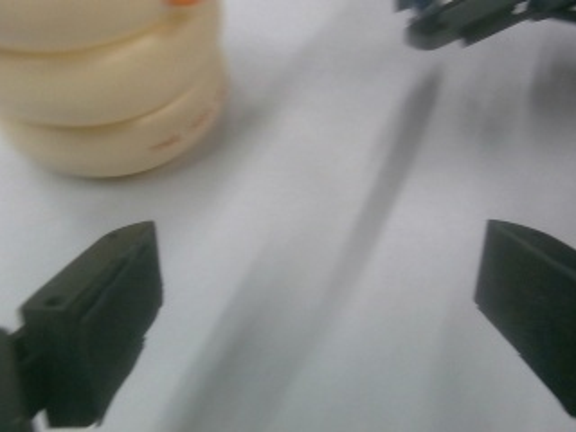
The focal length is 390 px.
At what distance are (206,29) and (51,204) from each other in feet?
0.319

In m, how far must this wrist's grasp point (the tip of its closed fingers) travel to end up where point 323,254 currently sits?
0.051

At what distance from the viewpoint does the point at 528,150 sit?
202 millimetres

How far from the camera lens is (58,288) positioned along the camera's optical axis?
0.065 metres

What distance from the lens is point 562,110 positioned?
21.8 centimetres

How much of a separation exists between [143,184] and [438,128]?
14.9cm

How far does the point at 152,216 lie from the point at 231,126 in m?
0.060

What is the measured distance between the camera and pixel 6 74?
0.119 metres

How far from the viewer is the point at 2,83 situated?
0.122m

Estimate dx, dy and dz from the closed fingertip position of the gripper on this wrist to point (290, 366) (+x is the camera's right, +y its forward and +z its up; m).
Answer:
(-0.007, 0.028, -0.047)

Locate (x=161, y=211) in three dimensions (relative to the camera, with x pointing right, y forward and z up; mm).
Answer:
(-54, 166, 2)

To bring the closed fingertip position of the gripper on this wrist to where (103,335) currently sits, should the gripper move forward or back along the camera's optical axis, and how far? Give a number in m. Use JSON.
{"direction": "back", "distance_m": 0.046}

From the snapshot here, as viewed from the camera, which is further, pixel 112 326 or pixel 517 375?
pixel 517 375

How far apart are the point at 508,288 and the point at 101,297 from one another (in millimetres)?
81

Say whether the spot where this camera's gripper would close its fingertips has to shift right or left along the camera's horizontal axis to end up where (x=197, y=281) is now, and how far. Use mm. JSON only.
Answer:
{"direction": "left", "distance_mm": 43}

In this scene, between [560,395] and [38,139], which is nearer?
[560,395]

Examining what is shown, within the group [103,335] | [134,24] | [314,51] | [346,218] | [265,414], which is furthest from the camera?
[314,51]

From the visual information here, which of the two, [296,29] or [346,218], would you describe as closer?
[346,218]

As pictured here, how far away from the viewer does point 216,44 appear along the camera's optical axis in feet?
0.486

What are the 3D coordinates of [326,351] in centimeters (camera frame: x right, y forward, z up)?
(1.4, 14.5, -5.0)

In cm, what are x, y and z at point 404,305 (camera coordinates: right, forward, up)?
(4.6, 15.6, -3.5)

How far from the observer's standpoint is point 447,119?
0.679 ft

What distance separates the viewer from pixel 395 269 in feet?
0.536

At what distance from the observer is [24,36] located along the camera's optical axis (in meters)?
0.104

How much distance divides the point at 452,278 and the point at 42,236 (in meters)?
0.169

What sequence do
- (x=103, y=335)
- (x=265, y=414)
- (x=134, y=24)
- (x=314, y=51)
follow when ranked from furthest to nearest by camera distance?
(x=314, y=51)
(x=265, y=414)
(x=134, y=24)
(x=103, y=335)
